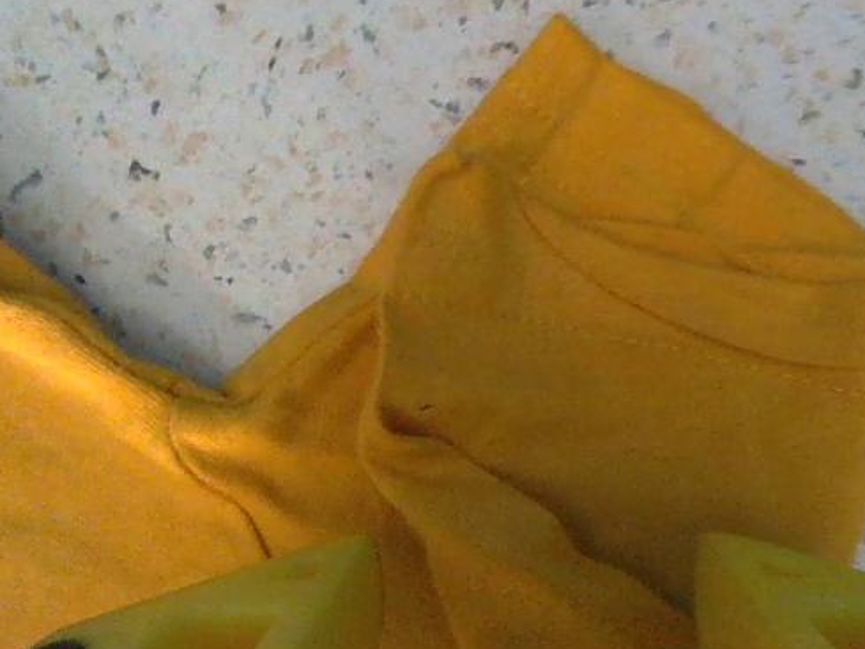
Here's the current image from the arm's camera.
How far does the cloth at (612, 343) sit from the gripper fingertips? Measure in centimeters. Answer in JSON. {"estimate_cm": 3.5}
